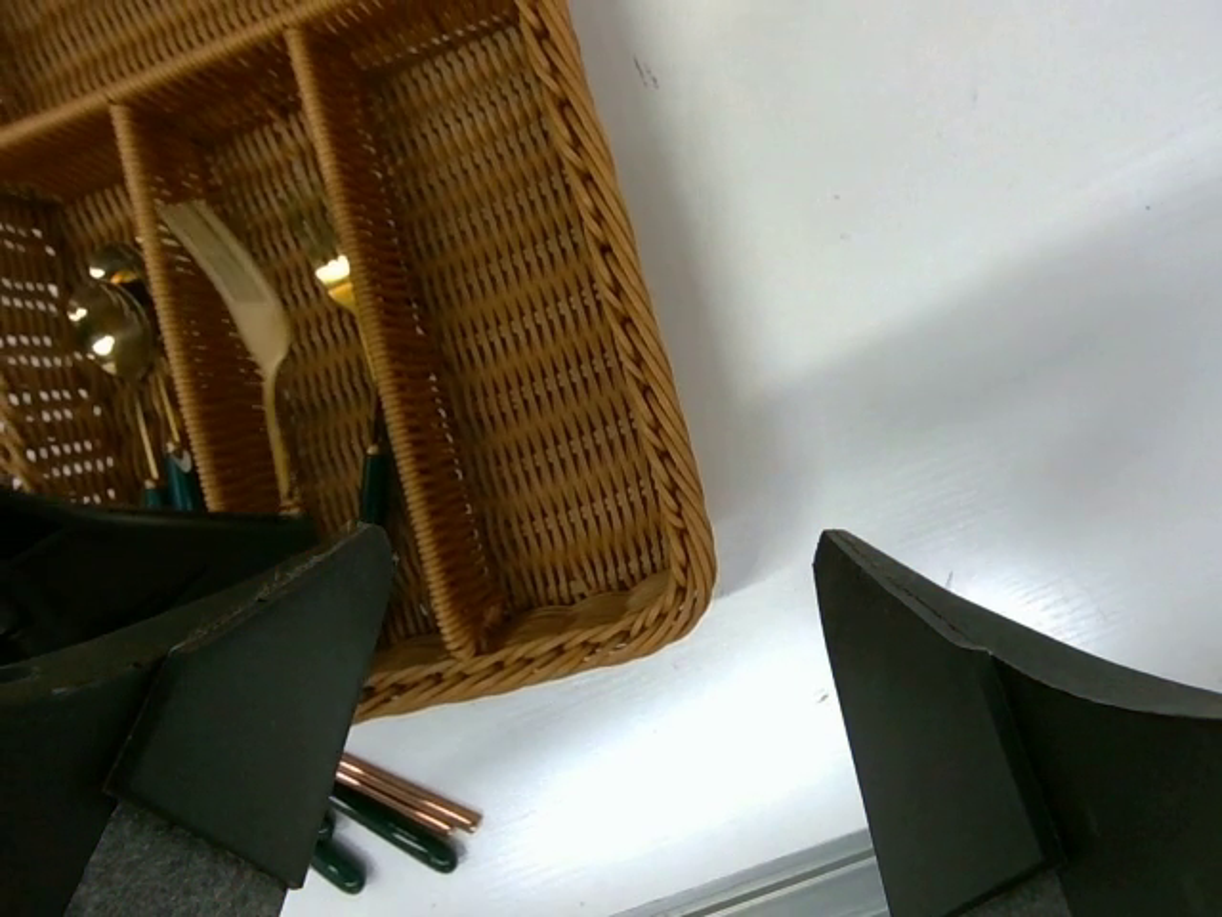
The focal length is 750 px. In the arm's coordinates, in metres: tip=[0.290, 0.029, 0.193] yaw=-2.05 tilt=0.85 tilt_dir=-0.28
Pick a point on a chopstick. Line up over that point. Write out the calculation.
Chopstick: at (392, 791)
Spot straight below the gripper: (686, 493)
Offset right in the picture ≈ -0.150 m
Offset up in the picture ≈ -0.154 m
Picture right, in the arm's axes = (cos(yaw), sin(yaw)) = (cos(-2.05), sin(-2.05)) = (-0.461, -0.887)
Picture up, in the arm's axes = (-sin(yaw), cos(yaw)) = (0.887, -0.461)
Move = offset right × picture right + offset up × picture up = -0.150 × (-0.461, -0.887) + (-0.154) × (0.887, -0.461) = (-0.067, 0.204) m
New position = tip + move = (0.290, 0.029) + (-0.067, 0.204) = (0.223, 0.233) m
Distance to move = √((-0.067)² + 0.204²) = 0.215 m
Lined up already (within 0.02 m)? 0.215 ≥ 0.02, so no
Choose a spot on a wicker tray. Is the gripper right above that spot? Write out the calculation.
Wicker tray: at (417, 128)
Spot straight below the gripper: (686, 493)
Offset right in the picture ≈ -0.128 m
Offset up in the picture ≈ 0.155 m
Picture right, in the arm's axes = (cos(yaw), sin(yaw)) = (cos(-2.05), sin(-2.05)) = (-0.461, -0.887)
Picture up, in the arm's axes = (-sin(yaw), cos(yaw)) = (0.887, -0.461)
Move = offset right × picture right + offset up × picture up = -0.128 × (-0.461, -0.887) + 0.155 × (0.887, -0.461) = (0.196, 0.042) m
New position = tip + move = (0.290, 0.029) + (0.196, 0.042) = (0.486, 0.071) m
Distance to move = √(0.196² + 0.042²) = 0.200 m
Lined up (within 0.02 m)? 0.200 ≥ 0.02, so no
